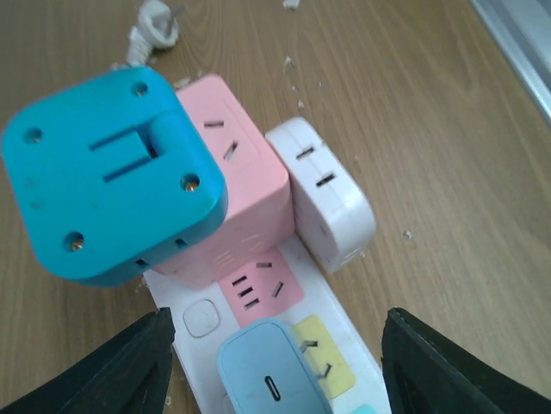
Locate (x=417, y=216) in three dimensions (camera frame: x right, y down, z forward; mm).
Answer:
(83, 3, 195)

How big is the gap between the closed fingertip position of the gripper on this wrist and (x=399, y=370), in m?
0.033

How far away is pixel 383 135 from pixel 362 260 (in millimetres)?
82

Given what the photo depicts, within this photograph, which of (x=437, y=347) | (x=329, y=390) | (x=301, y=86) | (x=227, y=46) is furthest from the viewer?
(x=227, y=46)

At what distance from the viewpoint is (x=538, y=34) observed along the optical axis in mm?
229

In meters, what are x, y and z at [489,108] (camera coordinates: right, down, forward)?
(0.138, -0.065, 0.214)

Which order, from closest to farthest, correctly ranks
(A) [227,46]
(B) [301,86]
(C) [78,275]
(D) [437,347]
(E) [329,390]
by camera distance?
(D) [437,347] < (C) [78,275] < (E) [329,390] < (B) [301,86] < (A) [227,46]

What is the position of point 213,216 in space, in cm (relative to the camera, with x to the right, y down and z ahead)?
(-1.8, 0.2, 10.0)

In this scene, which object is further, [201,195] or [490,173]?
[490,173]

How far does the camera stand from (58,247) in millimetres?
93

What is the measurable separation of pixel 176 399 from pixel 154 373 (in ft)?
0.372

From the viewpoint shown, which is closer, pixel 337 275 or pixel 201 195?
pixel 201 195

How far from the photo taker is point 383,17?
250mm

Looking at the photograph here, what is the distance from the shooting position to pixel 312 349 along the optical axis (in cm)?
15.0

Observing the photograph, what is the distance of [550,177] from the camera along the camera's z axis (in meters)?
0.194

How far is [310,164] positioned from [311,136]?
0.011 meters

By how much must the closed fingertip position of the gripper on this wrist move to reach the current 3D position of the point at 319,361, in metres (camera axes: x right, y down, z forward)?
(0.019, 0.032, 0.053)

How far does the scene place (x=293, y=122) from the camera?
0.128m

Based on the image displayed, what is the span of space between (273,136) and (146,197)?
52mm

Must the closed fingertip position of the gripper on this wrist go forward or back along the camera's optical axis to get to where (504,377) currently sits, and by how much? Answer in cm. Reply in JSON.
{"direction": "back", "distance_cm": 3.8}

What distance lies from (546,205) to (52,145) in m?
0.240

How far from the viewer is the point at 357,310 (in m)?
0.182

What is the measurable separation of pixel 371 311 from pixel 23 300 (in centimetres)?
20.8

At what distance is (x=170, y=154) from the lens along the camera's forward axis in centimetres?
10.4

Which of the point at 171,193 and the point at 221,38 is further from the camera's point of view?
the point at 221,38

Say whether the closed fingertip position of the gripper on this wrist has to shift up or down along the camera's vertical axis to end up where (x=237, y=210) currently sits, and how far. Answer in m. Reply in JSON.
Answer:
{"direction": "up", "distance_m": 0.034}

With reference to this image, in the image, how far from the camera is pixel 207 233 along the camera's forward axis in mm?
106
